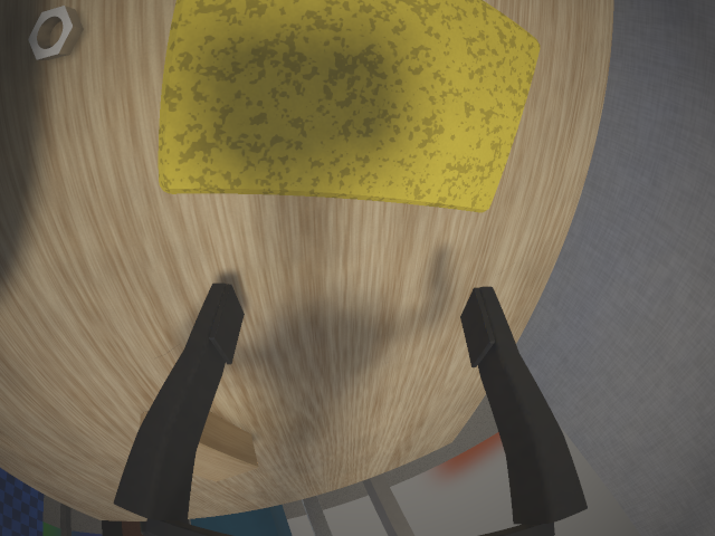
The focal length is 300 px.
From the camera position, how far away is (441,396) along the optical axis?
0.280 meters

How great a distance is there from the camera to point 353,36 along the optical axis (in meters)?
0.052

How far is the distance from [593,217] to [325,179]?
458mm

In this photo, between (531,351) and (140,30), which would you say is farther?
(531,351)

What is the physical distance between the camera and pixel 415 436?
329mm

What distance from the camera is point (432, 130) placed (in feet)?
0.237

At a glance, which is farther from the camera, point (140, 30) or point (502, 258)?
point (502, 258)

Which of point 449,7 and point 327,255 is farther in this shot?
point 327,255

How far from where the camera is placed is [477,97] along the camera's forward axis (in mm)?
71

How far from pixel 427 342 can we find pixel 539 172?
13.5 cm

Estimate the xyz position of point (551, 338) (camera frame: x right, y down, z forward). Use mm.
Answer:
(353, 129, 466)

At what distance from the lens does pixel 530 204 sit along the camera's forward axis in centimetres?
16.6

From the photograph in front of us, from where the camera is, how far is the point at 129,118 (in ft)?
0.231

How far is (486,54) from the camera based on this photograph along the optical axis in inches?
2.50

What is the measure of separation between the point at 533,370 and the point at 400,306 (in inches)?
20.06

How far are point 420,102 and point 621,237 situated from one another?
430mm

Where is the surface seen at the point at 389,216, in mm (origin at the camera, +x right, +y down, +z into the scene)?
(14, -23, 132)
